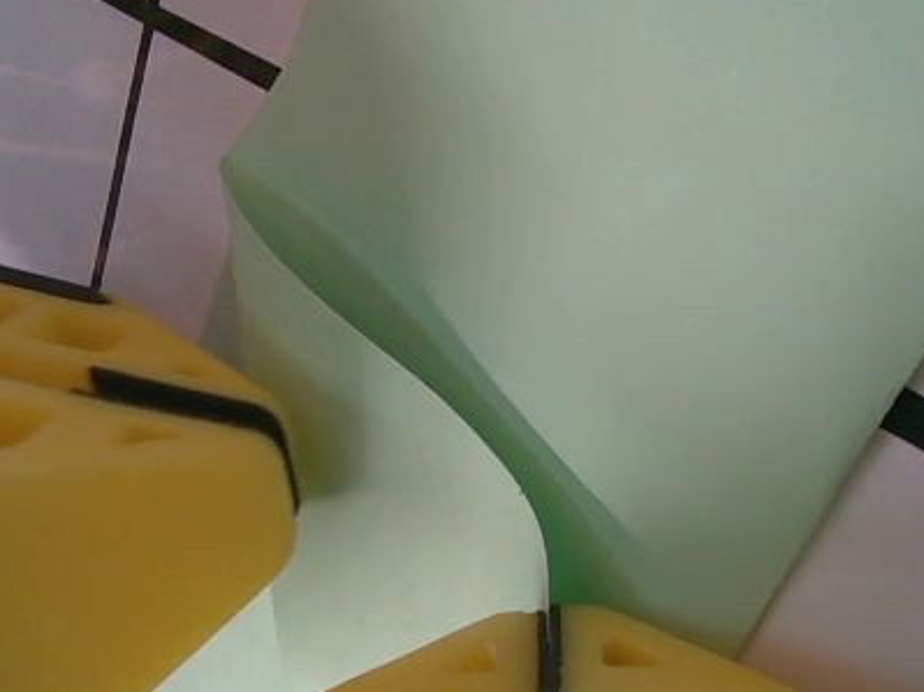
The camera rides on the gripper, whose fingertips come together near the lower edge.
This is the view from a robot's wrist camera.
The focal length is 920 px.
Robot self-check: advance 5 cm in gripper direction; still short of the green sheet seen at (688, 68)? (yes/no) no
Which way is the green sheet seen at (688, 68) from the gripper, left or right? I'd say right.
